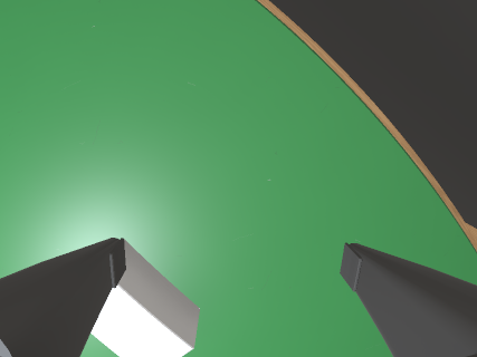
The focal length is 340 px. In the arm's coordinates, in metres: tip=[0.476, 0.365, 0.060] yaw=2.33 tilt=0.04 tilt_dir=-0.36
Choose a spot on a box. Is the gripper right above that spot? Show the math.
Box: at (146, 318)
Where the gripper would land: (233, 192)
Error right in the picture ≈ -0.057 m
Error up in the picture ≈ -0.079 m
Picture right, in the arm's axes = (cos(yaw), sin(yaw)) = (cos(2.33), sin(2.33)) = (-0.688, 0.725)
Picture up, in the arm's axes = (-sin(yaw), cos(yaw)) = (-0.725, -0.688)
Move = error right · picture right + error up · picture up = -0.057 · (-0.688, 0.725) + (-0.079) · (-0.725, -0.688) = (0.096, 0.013) m
New position = tip + move = (0.476, 0.365) + (0.096, 0.013) = (0.572, 0.378) m
Length of the move = √(0.096² + 0.013²) = 0.097 m
Lined up (within 0.02 m)? 0.097 ≥ 0.02, so no
